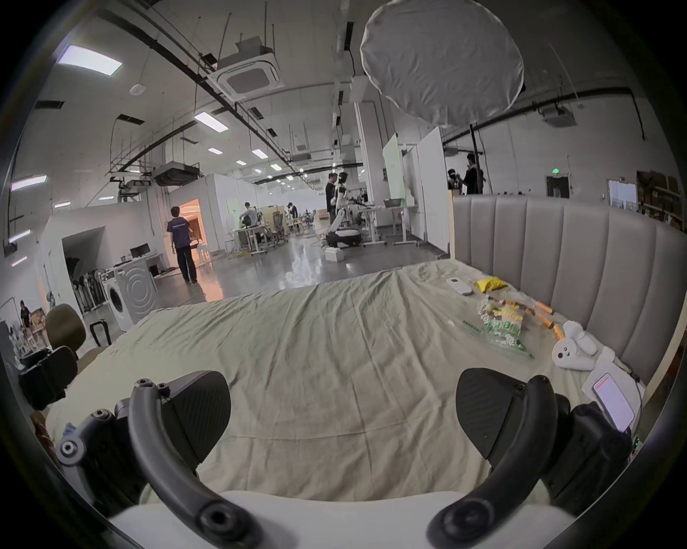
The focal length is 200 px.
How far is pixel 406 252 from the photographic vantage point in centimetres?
319.1

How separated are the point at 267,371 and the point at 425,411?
37.7 cm

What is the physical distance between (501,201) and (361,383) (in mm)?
795

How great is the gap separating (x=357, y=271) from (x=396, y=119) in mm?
5976

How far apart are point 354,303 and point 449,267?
52.7 cm

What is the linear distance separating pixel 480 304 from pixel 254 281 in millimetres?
3144

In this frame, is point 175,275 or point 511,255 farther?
point 175,275

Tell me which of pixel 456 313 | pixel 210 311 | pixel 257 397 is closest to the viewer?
pixel 257 397

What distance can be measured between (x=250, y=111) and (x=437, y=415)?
316.34 inches

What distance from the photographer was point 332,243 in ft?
13.176

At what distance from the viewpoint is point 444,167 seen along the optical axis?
2.129m

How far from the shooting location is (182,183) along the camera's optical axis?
5.147 metres

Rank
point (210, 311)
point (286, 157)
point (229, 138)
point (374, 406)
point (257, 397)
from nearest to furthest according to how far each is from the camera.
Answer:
point (374, 406) < point (257, 397) < point (210, 311) < point (229, 138) < point (286, 157)

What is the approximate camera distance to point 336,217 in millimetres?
4041

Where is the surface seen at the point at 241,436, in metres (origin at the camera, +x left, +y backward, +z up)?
(0.195, -0.273, -0.309)

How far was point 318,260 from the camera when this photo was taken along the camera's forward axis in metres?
3.608

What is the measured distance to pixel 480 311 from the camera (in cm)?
49.5

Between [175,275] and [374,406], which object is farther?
[175,275]

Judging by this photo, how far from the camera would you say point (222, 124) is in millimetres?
3263

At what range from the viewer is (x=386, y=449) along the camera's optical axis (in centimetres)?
24.2

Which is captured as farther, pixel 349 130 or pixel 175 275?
pixel 349 130

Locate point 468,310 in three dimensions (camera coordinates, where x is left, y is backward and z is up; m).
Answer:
(-0.395, -0.560, -0.114)

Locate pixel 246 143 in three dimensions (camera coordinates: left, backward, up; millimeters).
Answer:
(3496, -5784, 4715)
